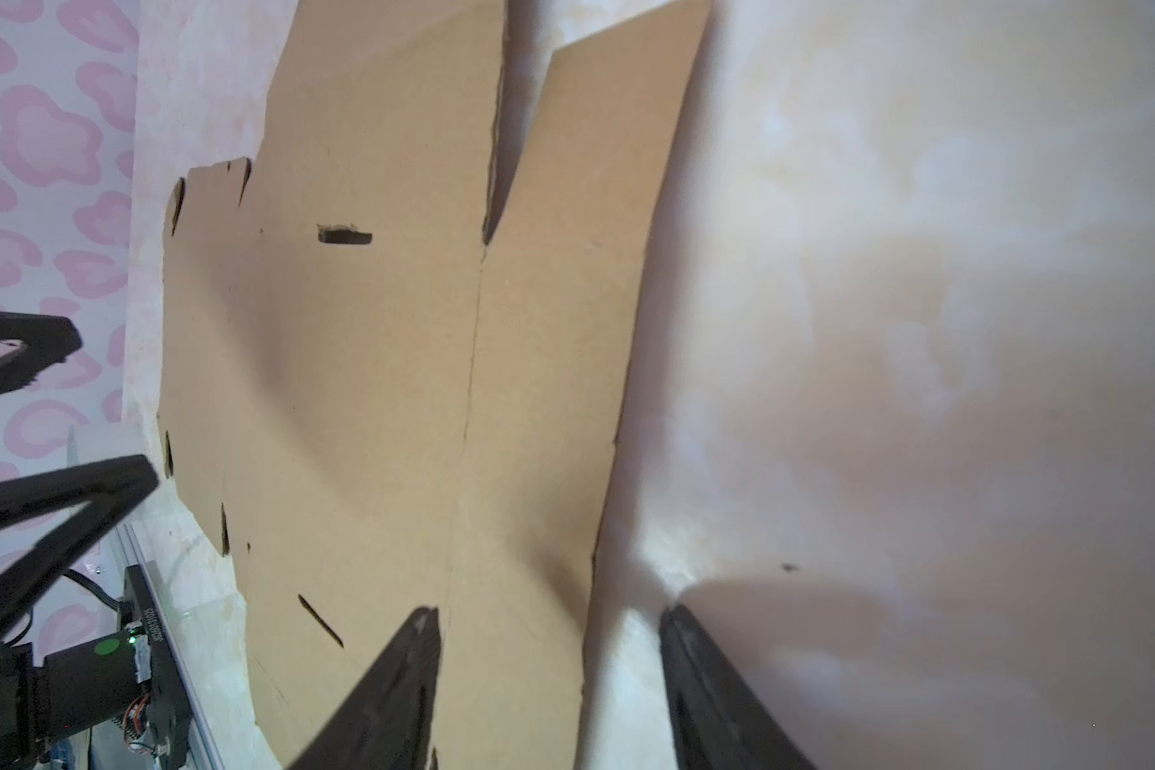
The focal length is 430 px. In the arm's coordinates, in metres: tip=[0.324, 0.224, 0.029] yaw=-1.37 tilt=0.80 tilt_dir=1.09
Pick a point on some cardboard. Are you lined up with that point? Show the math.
Cardboard: pixel (397, 368)
Spot straight below the gripper: (581, 604)
Error right in the image ≈ -0.077 m
Error up in the image ≈ 0.056 m
Image right, in the arm's axes = (cos(yaw), sin(yaw)) = (cos(-1.37), sin(-1.37)) = (0.199, -0.980)
Image up, in the arm's axes = (-sin(yaw), cos(yaw)) = (0.980, 0.199)
Move = error right · image right + error up · image up = -0.077 · (0.199, -0.980) + 0.056 · (0.980, 0.199) = (0.040, 0.087) m
Goal = tip + move = (0.324, 0.224) + (0.040, 0.087) = (0.364, 0.311) m
Length of the move = √(0.040² + 0.087²) = 0.096 m
Lined up (within 0.02 m)? 0.096 ≥ 0.02, so no
